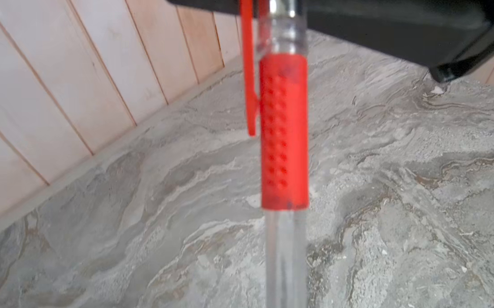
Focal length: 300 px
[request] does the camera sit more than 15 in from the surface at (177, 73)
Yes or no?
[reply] yes
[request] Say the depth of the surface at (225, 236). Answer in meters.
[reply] 0.347 m.
